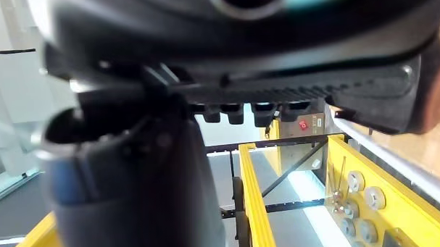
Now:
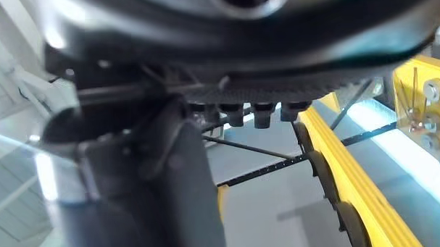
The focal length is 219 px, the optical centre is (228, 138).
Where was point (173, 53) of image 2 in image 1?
on the gripper
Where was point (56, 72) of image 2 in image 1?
on the gripper
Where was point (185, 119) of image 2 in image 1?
on the gripper
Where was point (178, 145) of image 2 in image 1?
on the gripper
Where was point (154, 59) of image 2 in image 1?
on the gripper
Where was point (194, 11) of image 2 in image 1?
moved
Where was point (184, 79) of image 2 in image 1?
on the gripper
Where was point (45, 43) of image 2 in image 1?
on the gripper
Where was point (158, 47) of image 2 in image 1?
on the gripper
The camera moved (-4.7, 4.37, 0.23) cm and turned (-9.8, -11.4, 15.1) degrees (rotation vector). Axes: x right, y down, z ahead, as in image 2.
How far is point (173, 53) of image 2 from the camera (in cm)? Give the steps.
Same point in image 1: it moves with the camera, so can't triangulate
Depth by eye: about 4.9 cm
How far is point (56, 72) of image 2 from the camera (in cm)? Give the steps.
Same point in image 1: it moves with the camera, so can't triangulate
Depth by eye: about 5.3 cm
